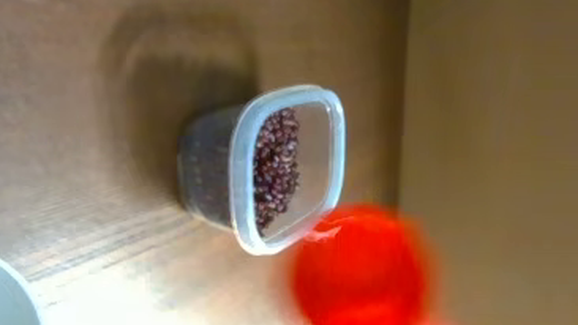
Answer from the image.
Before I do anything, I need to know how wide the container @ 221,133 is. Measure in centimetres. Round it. 11 centimeters.
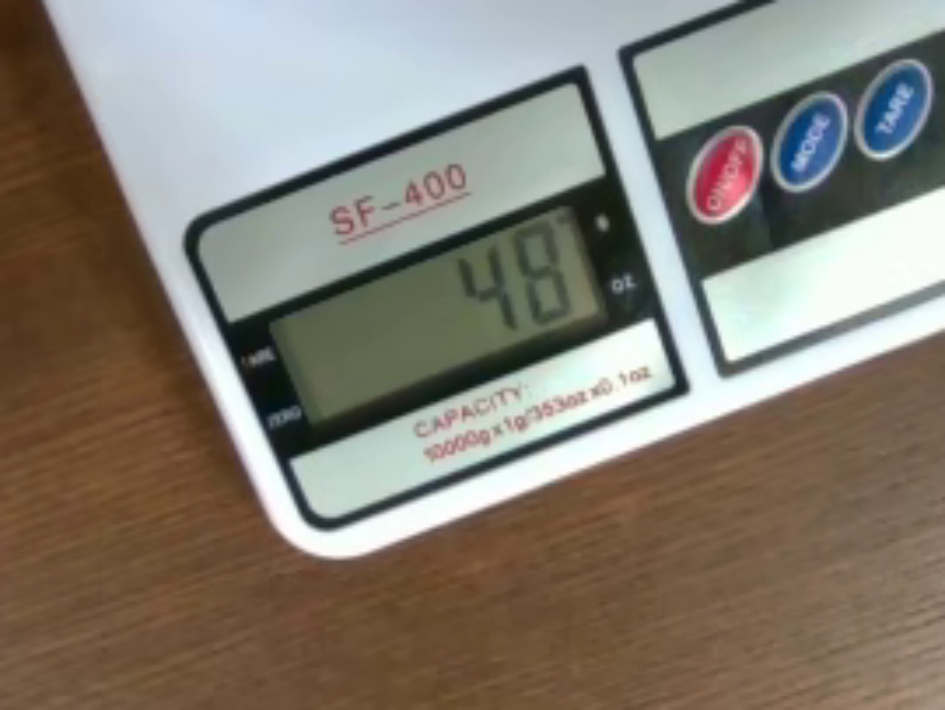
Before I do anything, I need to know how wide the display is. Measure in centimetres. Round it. 2 centimeters.
